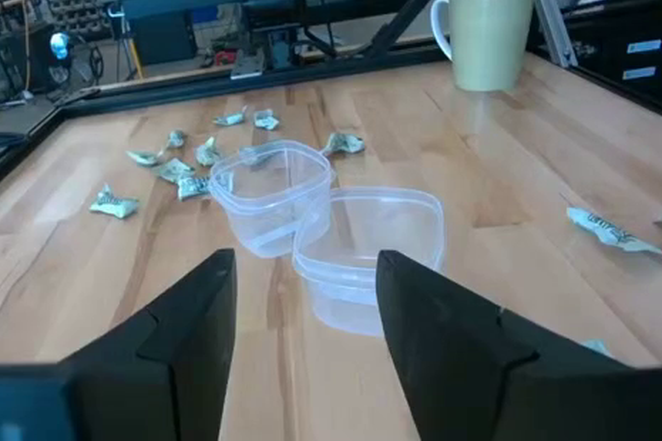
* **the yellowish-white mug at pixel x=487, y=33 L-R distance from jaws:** Right: 19.8 cm
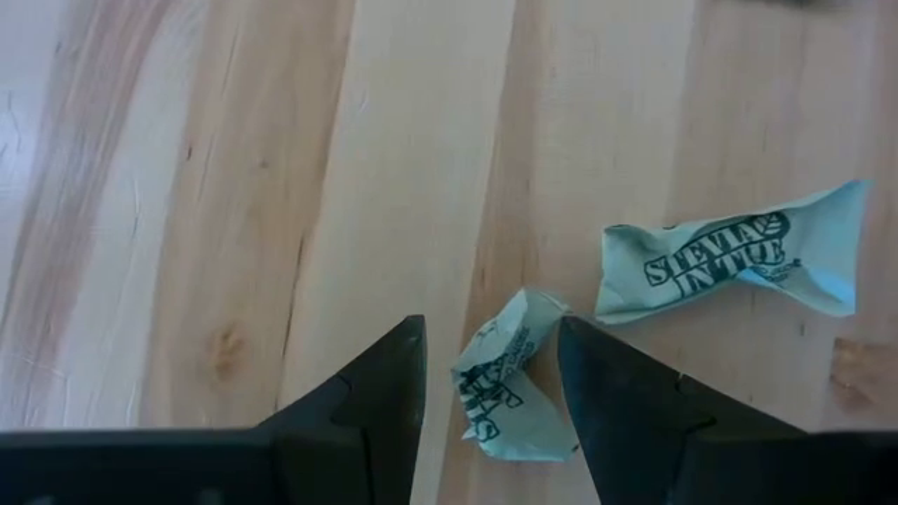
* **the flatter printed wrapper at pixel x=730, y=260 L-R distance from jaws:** Right: 5.2 cm
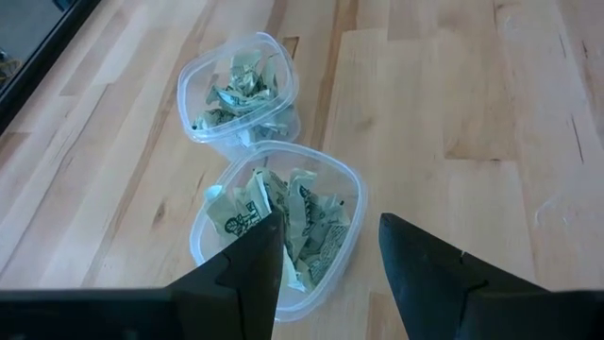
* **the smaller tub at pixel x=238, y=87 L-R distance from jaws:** Left: 5.8 cm
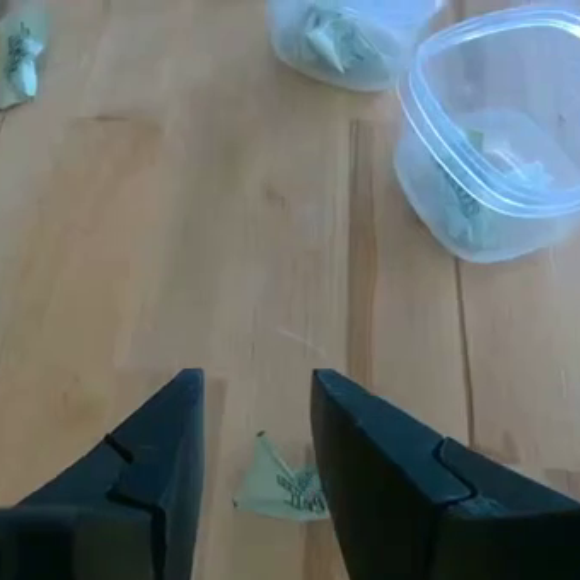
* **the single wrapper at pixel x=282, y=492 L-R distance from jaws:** Right: 1.2 cm
